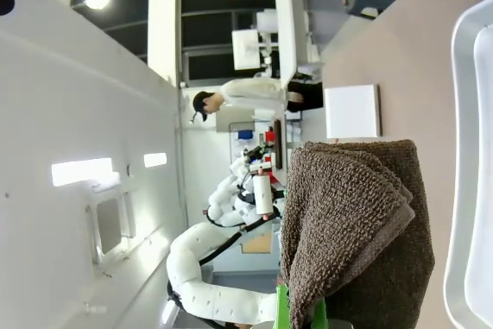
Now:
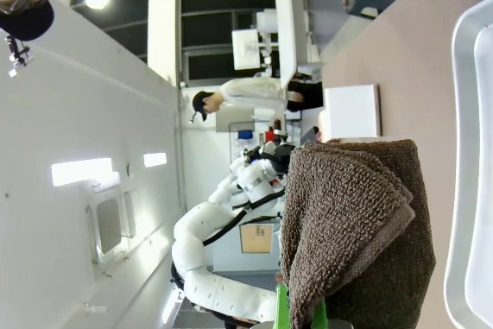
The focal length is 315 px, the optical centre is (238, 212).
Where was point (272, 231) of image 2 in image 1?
[272, 231]
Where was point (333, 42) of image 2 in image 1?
[333, 42]
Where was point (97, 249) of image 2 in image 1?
[97, 249]
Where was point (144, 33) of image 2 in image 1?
[144, 33]
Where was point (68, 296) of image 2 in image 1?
[68, 296]
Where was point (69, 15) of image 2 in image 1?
[69, 14]
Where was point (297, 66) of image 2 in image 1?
[297, 66]
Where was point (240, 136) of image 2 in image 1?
[240, 137]
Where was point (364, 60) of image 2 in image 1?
[364, 61]
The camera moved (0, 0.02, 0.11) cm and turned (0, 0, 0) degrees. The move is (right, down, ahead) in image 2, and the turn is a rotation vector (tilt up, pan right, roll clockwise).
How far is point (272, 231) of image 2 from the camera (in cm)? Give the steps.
Same point in image 1: (272, 231)
Lens distortion: small
Without the rotation = (272, 231) rotated by (0, 0, 0) degrees = (272, 231)
Disparity in x = 272 − 272 = 0 px, too small to triangulate
Estimated depth ≈ 323.3 cm
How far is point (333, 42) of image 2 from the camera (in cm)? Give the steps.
Same point in image 1: (333, 42)
Lens distortion: too large to triangulate
Estimated depth ≈ 286.3 cm
